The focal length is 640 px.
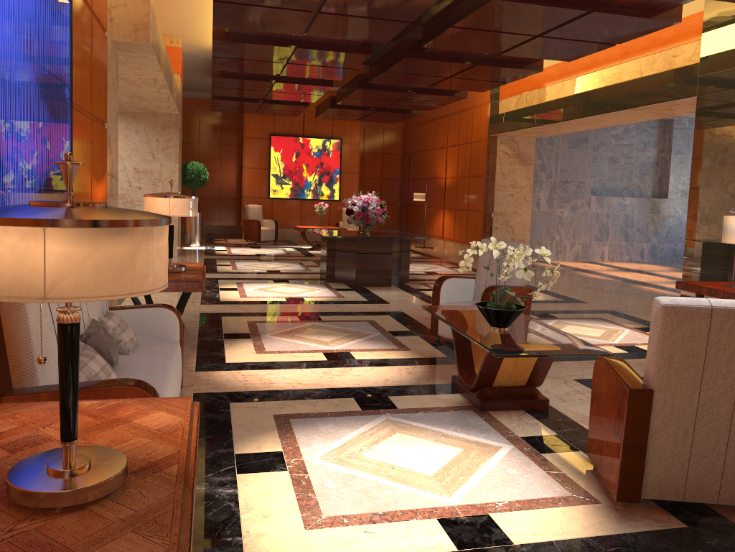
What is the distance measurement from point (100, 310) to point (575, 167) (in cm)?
1273

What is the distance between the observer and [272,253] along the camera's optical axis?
13.8 meters

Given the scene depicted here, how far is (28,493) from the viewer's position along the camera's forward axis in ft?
4.64

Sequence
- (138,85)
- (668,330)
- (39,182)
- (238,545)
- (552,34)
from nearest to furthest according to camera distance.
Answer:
(238,545) → (668,330) → (39,182) → (552,34) → (138,85)

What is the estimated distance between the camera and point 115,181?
21.7 ft

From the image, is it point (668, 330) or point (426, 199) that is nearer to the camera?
point (668, 330)

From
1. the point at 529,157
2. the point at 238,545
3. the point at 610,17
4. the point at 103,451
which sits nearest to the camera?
the point at 103,451

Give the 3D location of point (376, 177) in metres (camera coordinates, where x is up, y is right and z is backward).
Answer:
(2.32, 0.29, -20.35)

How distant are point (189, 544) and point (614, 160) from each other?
15.2 meters

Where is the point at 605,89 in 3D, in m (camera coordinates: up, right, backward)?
(2.50, 3.70, -9.90)

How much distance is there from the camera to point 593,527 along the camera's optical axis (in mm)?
2652

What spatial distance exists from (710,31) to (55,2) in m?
7.46

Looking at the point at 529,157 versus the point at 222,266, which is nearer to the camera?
the point at 222,266

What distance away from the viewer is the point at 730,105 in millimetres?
7515

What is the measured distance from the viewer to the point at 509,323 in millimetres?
4133

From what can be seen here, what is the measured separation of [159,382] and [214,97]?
11742 millimetres

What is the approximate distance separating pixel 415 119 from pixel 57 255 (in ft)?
61.1

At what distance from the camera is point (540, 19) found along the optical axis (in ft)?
22.3

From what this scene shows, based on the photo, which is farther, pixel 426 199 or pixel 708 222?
pixel 426 199

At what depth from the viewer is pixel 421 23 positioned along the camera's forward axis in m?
10.4

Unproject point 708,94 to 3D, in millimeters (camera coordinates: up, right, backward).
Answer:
(1920, 4207, -7840)

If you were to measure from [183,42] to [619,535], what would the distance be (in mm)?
12159

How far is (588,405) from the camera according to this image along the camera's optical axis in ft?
13.9
